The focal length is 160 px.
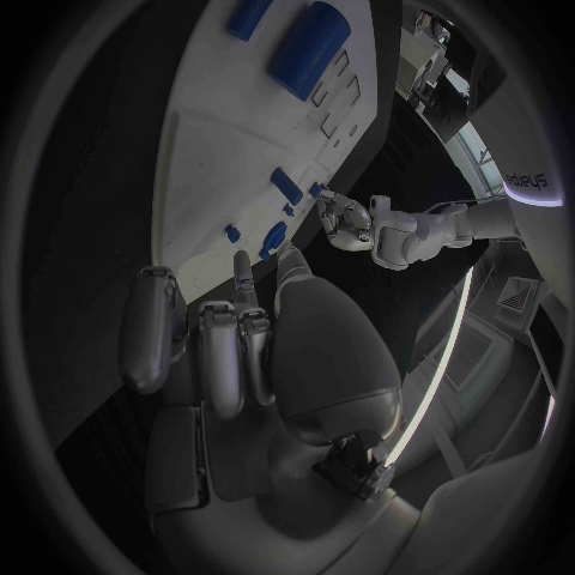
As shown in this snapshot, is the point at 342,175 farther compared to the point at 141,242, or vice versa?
the point at 342,175

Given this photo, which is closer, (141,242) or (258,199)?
(141,242)

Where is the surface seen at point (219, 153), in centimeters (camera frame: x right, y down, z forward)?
(-4.6, -7.7, 9.5)

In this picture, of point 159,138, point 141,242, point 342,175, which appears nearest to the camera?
point 159,138

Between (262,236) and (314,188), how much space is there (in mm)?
126

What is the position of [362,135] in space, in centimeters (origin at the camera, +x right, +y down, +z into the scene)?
(19.2, -29.8, 30.1)

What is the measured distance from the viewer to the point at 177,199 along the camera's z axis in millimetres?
92

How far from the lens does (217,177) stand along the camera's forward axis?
0.109 metres

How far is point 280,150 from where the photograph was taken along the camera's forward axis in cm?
14.2

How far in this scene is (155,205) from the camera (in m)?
0.093

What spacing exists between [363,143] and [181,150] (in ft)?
1.540

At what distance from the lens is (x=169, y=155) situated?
0.233 feet

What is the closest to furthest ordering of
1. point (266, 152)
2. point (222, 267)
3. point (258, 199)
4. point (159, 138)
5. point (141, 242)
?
1. point (159, 138)
2. point (141, 242)
3. point (266, 152)
4. point (258, 199)
5. point (222, 267)

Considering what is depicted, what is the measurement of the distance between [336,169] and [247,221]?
27.1 centimetres

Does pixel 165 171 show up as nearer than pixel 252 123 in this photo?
Yes

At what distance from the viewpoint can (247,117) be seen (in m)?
0.100

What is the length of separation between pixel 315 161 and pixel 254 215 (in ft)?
0.452

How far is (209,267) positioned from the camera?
217 mm

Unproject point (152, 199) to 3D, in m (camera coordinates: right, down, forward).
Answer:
(-0.101, -0.054, 0.091)

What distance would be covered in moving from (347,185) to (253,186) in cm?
58.3

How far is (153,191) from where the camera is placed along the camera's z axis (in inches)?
3.45

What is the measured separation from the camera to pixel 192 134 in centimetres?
7.0

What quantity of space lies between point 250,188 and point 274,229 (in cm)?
15.8
